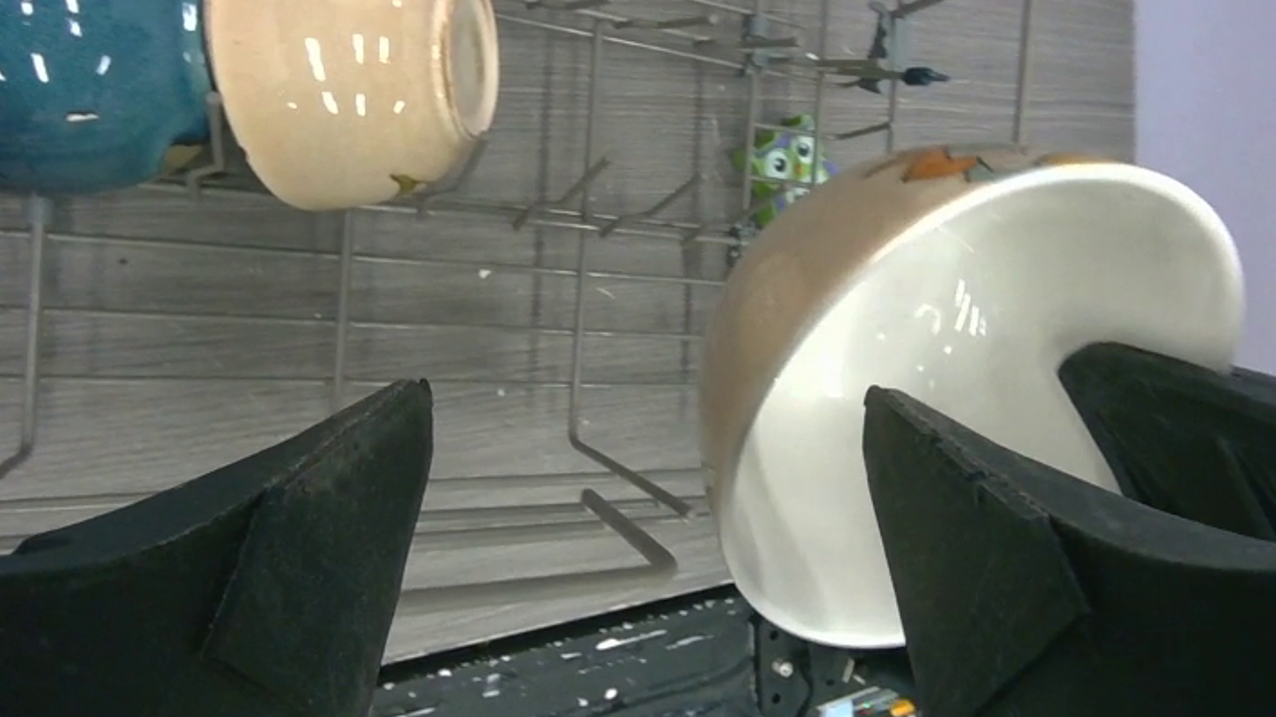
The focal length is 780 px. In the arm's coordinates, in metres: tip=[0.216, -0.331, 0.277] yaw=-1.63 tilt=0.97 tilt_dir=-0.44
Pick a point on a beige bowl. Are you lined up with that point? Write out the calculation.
Beige bowl: pixel (351, 31)
Spot straight below the gripper: (401, 353)
Gap right in the image ≈ -0.038 m
Gap up in the image ≈ 0.109 m
Image right, in the arm's axes = (cos(yaw), sin(yaw)) = (cos(-1.63), sin(-1.63)) = (-0.059, -0.998)
Image up, in the arm's axes = (-sin(yaw), cos(yaw)) = (0.998, -0.059)
Move = gap right × image right + gap up × image up = -0.038 × (-0.059, -0.998) + 0.109 × (0.998, -0.059) = (0.111, 0.031) m
Goal = tip + move = (0.216, -0.331) + (0.111, 0.031) = (0.327, -0.300) m
Distance to move = √(0.111² + 0.031²) = 0.115 m
Lined up (within 0.02 m)? 0.115 ≥ 0.02, so no
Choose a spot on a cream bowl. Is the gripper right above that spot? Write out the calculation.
Cream bowl: pixel (969, 260)
Spot straight below the gripper: (401, 353)
Gap right in the image ≈ 0.082 m
Gap up in the image ≈ 0.030 m
Image right, in the arm's axes = (cos(yaw), sin(yaw)) = (cos(-1.63), sin(-1.63)) = (-0.059, -0.998)
Image up, in the arm's axes = (-sin(yaw), cos(yaw)) = (0.998, -0.059)
Move = gap right × image right + gap up × image up = 0.082 × (-0.059, -0.998) + 0.030 × (0.998, -0.059) = (0.025, -0.084) m
Goal = tip + move = (0.216, -0.331) + (0.025, -0.084) = (0.241, -0.415) m
Distance to move = √(0.025² + (-0.084)²) = 0.088 m
Lined up (within 0.02 m)? 0.088 ≥ 0.02, so no
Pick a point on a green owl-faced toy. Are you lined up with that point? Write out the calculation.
Green owl-faced toy: pixel (783, 156)
Spot straight below the gripper: (401, 353)
Gap right in the image ≈ 0.206 m
Gap up in the image ≈ 0.108 m
Image right, in the arm's axes = (cos(yaw), sin(yaw)) = (cos(-1.63), sin(-1.63)) = (-0.059, -0.998)
Image up, in the arm's axes = (-sin(yaw), cos(yaw)) = (0.998, -0.059)
Move = gap right × image right + gap up × image up = 0.206 × (-0.059, -0.998) + 0.108 × (0.998, -0.059) = (0.096, -0.212) m
Goal = tip + move = (0.216, -0.331) + (0.096, -0.212) = (0.312, -0.543) m
Distance to move = √(0.096² + (-0.212)²) = 0.233 m
Lined up (within 0.02 m)? 0.233 ≥ 0.02, so no
